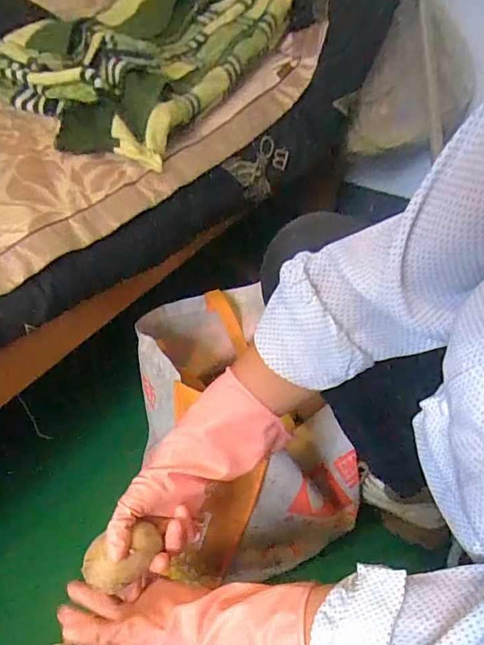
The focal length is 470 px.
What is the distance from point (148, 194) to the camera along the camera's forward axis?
0.710 metres

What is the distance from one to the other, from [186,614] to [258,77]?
2.695 feet

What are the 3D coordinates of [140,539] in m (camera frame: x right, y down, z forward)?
(-0.097, 0.210, 0.419)

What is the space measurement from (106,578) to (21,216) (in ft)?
1.518

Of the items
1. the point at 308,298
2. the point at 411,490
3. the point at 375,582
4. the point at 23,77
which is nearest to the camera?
the point at 375,582

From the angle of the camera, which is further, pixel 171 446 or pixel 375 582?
pixel 171 446

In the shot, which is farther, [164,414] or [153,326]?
[153,326]

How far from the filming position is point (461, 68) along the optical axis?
3.064 ft

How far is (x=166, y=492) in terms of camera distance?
44.1cm

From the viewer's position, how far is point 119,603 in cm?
45.2

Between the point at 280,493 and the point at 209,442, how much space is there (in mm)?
202

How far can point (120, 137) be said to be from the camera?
72.4cm

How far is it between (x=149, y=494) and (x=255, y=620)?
0.493 feet

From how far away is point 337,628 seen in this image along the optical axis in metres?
0.326

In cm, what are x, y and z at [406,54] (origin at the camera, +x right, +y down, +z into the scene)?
(25.5, -41.1, 89.3)

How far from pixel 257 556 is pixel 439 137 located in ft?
2.640

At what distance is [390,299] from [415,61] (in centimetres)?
67.0

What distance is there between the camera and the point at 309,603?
1.171 feet

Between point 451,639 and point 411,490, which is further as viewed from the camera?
point 411,490

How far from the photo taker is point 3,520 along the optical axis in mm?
743

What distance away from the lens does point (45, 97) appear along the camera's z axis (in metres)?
0.779

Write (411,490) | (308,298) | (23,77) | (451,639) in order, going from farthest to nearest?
(23,77)
(411,490)
(308,298)
(451,639)

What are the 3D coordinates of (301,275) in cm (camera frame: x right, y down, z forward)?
(4.9, -3.5, 42.7)
